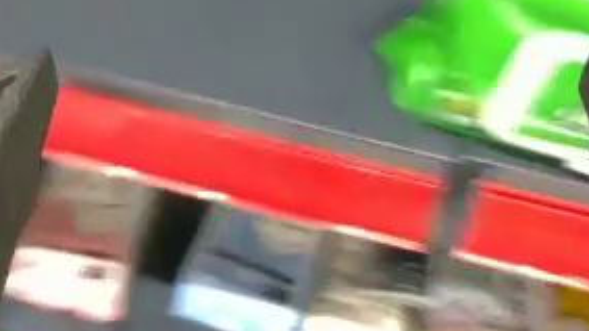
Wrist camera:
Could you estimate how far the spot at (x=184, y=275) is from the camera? around 0.640 m
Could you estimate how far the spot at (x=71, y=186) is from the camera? around 0.688 m
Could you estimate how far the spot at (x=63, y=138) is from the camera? around 0.307 m
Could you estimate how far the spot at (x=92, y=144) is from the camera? around 0.304 m
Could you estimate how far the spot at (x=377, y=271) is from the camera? around 0.637 m
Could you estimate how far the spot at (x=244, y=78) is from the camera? around 0.301 m
